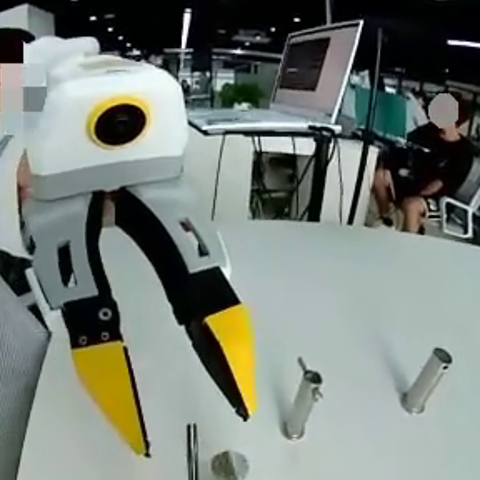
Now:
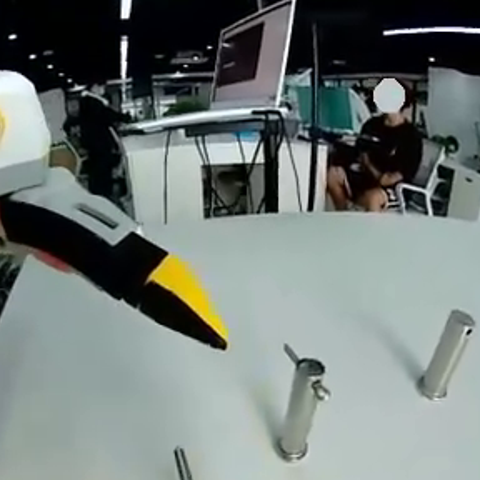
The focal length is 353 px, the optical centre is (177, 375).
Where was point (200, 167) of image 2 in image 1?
[253, 153]
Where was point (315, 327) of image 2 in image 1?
[330, 338]
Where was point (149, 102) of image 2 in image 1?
[207, 76]
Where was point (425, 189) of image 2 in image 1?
[469, 205]
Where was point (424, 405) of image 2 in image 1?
[403, 417]
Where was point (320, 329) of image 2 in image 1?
[333, 340]
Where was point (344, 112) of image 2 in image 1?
[399, 119]
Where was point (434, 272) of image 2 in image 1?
[446, 302]
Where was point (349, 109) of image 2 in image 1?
[404, 116]
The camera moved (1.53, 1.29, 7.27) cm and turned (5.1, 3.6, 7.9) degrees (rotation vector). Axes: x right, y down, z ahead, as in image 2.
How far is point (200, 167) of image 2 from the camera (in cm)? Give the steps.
In image 1: (253, 153)
Lens distortion: too large to triangulate
Depth ≈ 162.7 cm
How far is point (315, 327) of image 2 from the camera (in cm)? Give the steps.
In image 1: (330, 338)
Lens distortion: too large to triangulate
Depth ≈ 27.6 cm
